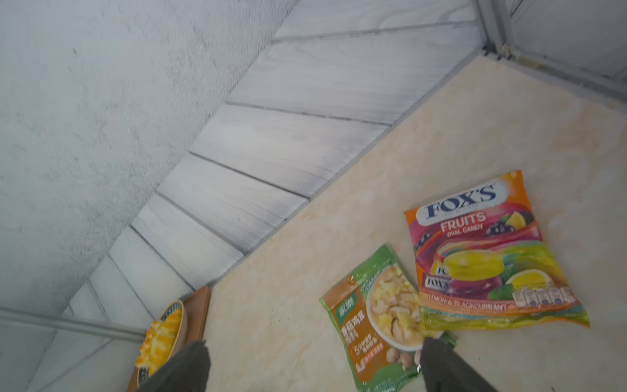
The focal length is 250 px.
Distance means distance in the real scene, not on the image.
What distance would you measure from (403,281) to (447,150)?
193mm

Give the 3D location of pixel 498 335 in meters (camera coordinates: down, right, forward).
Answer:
(0.122, 0.174, 0.226)

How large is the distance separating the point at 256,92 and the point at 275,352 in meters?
0.411

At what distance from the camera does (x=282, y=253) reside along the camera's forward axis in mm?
521

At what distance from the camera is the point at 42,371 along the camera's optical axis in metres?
0.620

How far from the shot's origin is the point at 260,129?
47.1 cm

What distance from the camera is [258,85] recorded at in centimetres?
42.5

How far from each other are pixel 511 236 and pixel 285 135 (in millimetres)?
376

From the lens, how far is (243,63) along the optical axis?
44.4 centimetres

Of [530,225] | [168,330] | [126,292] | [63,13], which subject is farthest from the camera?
[126,292]

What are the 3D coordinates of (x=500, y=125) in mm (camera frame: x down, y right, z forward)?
(-87, 249, 326)

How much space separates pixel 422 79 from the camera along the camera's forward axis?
42.9 cm

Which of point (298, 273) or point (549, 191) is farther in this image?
point (298, 273)

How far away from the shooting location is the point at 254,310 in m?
0.496

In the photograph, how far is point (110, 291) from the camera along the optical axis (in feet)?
2.351

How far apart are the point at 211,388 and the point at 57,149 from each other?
0.526 meters

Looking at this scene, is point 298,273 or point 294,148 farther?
point 294,148

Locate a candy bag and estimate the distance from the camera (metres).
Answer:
(494,250), 0.237 metres

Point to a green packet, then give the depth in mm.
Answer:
(381,330), 292 mm
